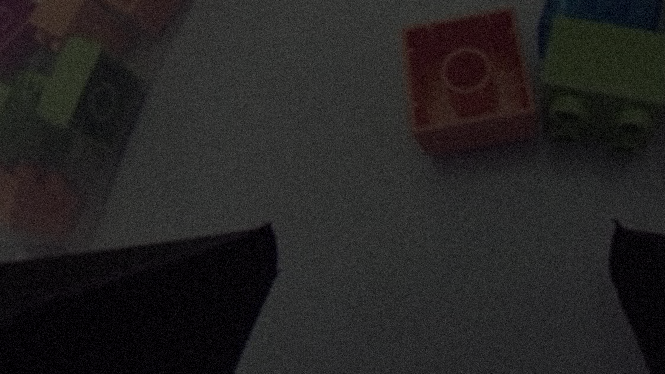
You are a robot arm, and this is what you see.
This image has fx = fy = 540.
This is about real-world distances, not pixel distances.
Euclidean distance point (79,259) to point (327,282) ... 9.3 centimetres
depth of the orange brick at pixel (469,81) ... 13.8 centimetres
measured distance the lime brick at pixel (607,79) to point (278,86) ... 10.7 centimetres
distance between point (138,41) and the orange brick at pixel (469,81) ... 11.9 centimetres
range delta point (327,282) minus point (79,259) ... 8.6 centimetres
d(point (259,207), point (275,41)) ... 5.8 centimetres
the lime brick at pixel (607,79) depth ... 10.8 centimetres
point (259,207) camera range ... 16.8 centimetres
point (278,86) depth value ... 17.7 centimetres
